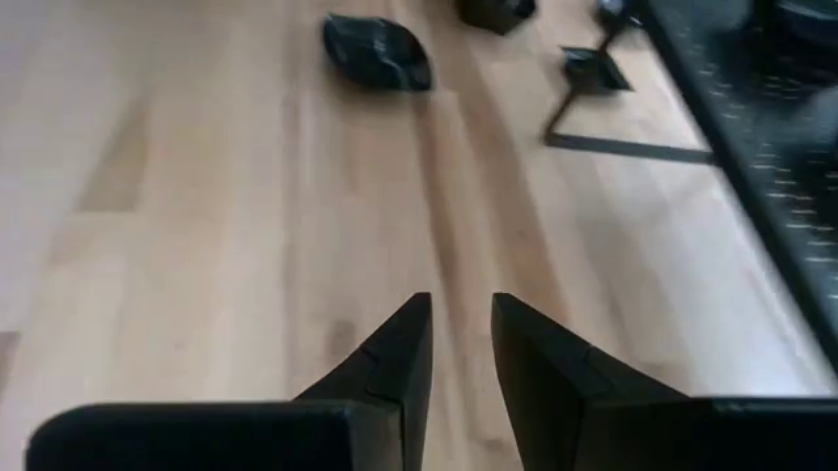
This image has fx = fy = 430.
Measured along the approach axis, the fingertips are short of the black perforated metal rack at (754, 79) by 15.3 centimeters.
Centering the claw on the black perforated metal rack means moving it 17.1 centimeters right and 5.5 centimeters up.
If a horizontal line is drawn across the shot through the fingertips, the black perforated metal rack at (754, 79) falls above it.
